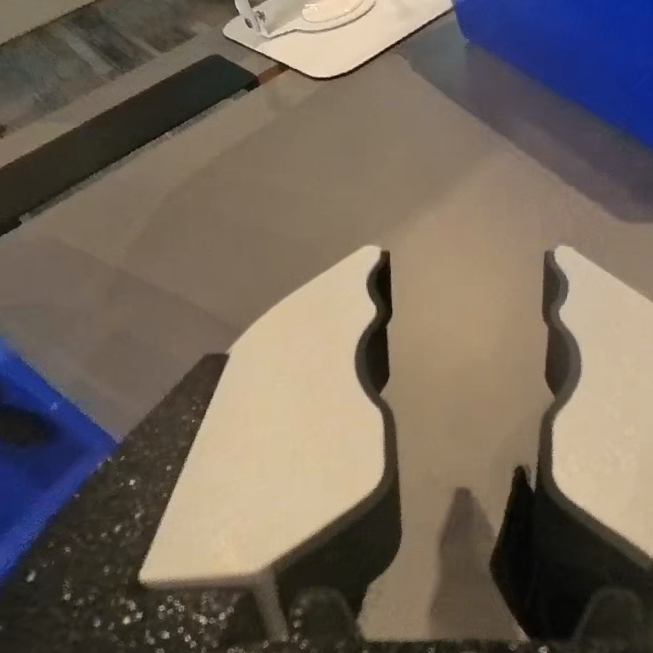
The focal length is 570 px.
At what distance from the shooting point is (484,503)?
0.707 ft

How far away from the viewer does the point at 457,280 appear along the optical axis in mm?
290

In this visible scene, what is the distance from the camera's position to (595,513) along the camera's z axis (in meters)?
0.064

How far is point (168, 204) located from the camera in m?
0.438

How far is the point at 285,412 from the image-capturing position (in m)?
0.088

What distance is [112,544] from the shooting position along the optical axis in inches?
2.93

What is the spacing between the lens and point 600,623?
0.179 feet

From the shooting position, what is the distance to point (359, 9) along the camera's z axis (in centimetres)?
52.9
